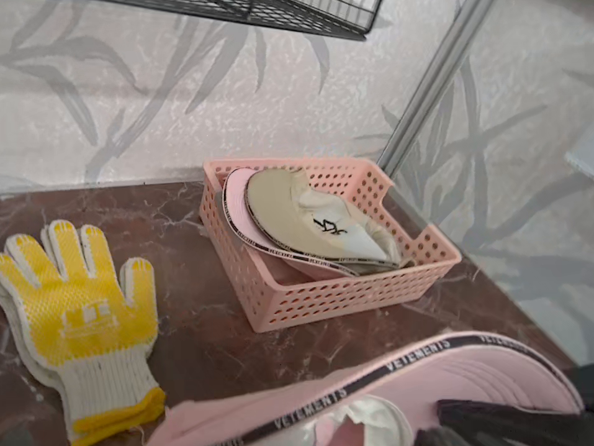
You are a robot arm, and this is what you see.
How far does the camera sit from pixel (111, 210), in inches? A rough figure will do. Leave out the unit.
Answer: 20
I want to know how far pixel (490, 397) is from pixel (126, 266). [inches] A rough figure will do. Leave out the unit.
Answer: 14
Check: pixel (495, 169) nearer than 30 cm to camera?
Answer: No.
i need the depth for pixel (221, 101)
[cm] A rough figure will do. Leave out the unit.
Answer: 61
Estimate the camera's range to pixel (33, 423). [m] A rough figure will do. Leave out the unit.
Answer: 0.31
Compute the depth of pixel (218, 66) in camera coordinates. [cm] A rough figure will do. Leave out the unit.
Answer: 57
